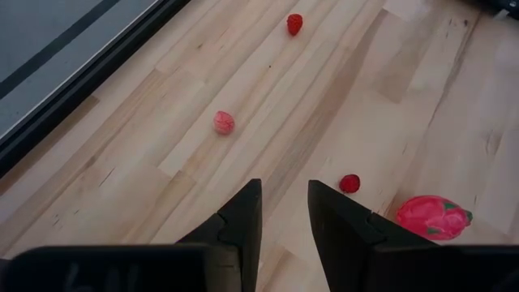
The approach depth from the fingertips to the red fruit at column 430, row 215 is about 132 millimetres.
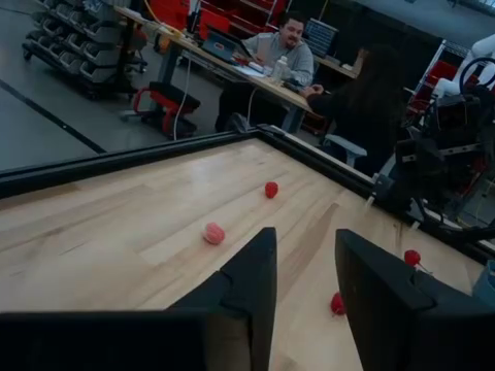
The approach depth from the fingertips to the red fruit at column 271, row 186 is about 425 millimetres.
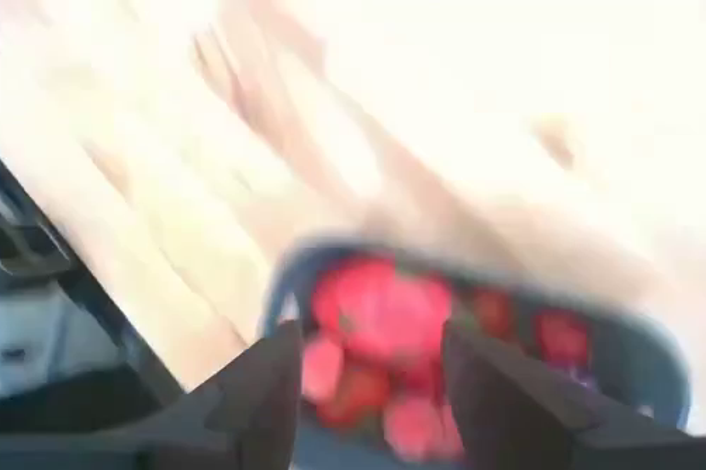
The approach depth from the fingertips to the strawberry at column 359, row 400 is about 81 millimetres.
